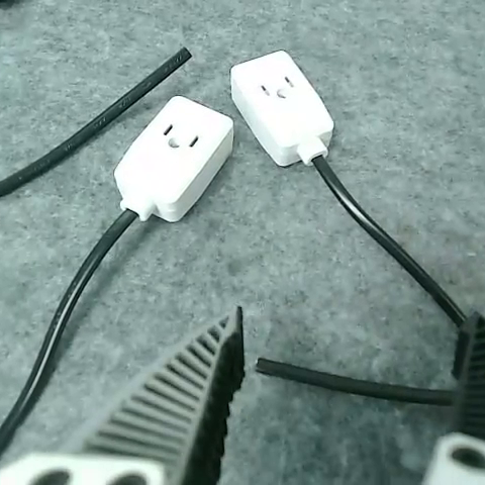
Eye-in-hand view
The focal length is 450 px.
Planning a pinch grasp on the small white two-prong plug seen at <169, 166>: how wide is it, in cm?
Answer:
3.2 centimeters
